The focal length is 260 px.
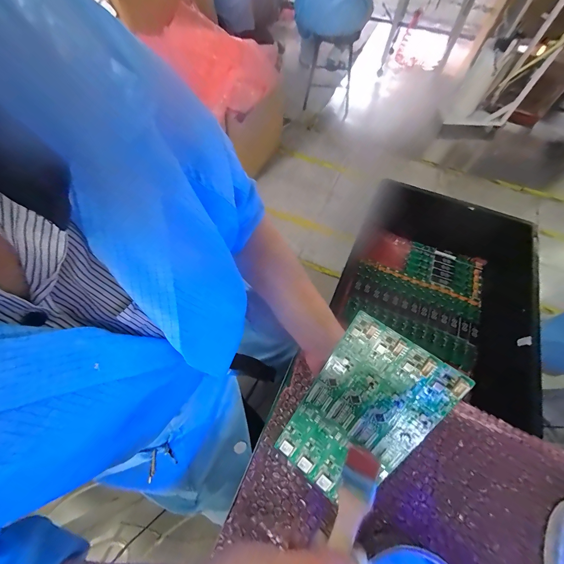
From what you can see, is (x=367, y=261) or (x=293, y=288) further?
(x=367, y=261)

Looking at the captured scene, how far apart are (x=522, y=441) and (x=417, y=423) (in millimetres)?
259

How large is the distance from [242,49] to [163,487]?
5.603 ft

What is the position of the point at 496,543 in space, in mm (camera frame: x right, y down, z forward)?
(248, 302, 304)

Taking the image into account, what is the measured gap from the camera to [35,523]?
9.16 inches

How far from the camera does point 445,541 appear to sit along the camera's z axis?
11.93 inches

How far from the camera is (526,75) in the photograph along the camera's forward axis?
73.65 inches

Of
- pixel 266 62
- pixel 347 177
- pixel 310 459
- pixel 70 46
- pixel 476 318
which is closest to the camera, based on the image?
pixel 70 46

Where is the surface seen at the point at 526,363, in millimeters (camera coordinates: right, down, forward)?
(491, 163, 527)

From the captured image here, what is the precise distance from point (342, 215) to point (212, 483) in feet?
5.101

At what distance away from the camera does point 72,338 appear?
0.161 metres

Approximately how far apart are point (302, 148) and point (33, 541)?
2167 millimetres

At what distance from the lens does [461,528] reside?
1.008 feet

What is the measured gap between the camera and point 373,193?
5.321 ft

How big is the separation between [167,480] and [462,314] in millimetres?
747

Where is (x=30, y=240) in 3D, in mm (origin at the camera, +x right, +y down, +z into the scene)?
(-136, -23, 142)

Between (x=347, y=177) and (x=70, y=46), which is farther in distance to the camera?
(x=347, y=177)

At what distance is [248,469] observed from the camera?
0.330 metres

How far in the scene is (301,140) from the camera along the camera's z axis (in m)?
2.008

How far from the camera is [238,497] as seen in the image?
1.033 ft

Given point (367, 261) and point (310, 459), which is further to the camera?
point (367, 261)

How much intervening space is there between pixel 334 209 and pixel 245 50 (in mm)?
945

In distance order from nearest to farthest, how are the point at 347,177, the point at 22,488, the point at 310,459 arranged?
the point at 22,488, the point at 310,459, the point at 347,177
